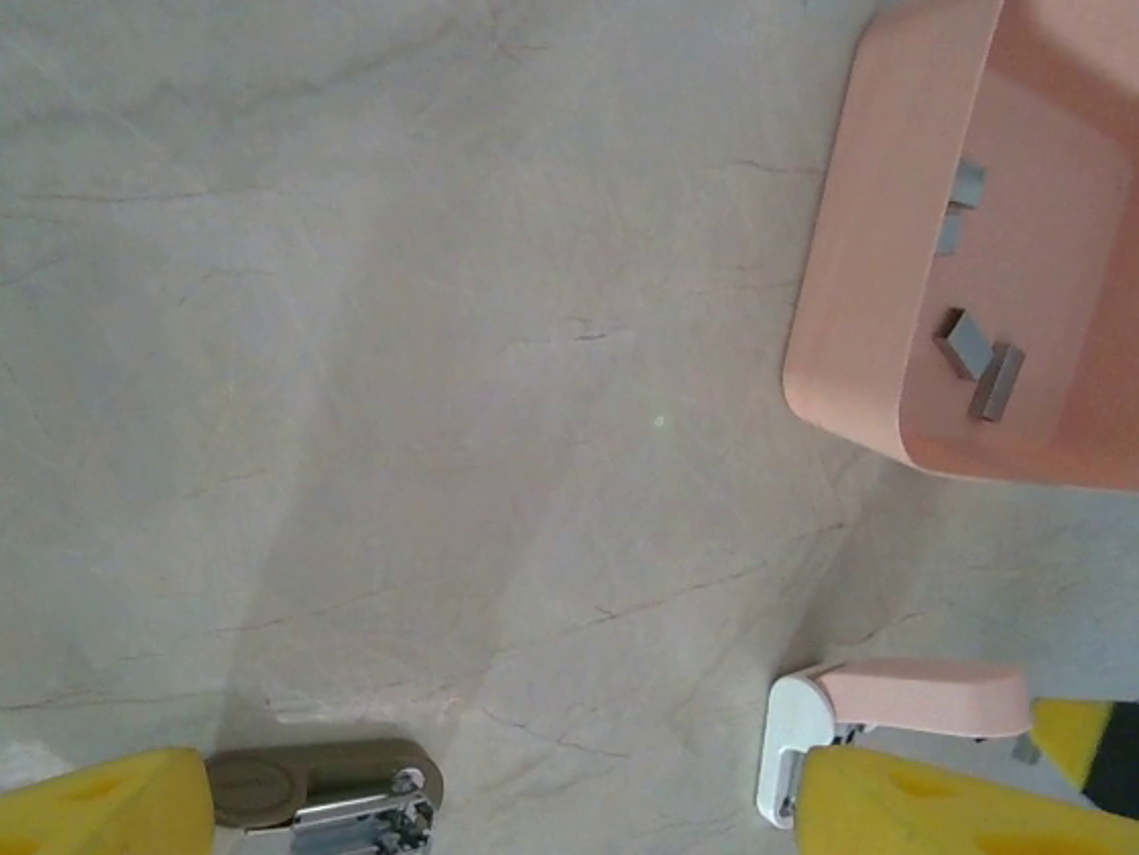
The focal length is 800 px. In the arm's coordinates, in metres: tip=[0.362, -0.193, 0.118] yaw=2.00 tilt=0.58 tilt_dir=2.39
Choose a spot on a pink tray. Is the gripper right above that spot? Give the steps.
Pink tray: pixel (1026, 86)
Spot straight below the gripper: (268, 555)
Offset right in the picture: about 0.247 m
Offset up in the picture: about 0.118 m
Picture right, in the arm's axes = (cos(yaw), sin(yaw)) = (cos(2.00), sin(2.00)) = (-0.416, 0.909)
Picture up, in the arm's axes = (-sin(yaw), cos(yaw)) = (-0.909, -0.416)
Move = offset right * picture right + offset up * picture up = 0.247 * (-0.416, 0.909) + 0.118 * (-0.909, -0.416) = (-0.210, 0.175) m
Target = tip + move = (0.362, -0.193) + (-0.210, 0.175) = (0.152, -0.018) m
Distance to move = sqrt((-0.210)^2 + 0.175^2) = 0.273 m
Lined up (within 0.02 m)? 0.273 >= 0.02, so no
